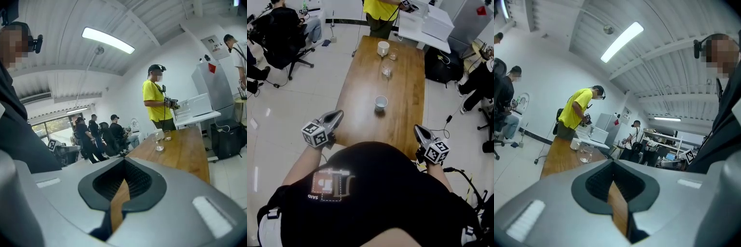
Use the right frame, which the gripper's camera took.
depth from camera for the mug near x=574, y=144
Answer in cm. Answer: Approx. 59.2 cm
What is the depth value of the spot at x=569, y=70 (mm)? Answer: Approx. 1460 mm
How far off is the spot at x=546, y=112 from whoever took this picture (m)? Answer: Approx. 1.291 m
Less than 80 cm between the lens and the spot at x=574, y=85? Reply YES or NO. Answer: NO
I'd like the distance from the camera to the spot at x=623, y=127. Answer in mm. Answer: Approx. 2731 mm
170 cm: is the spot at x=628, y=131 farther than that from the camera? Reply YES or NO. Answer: YES
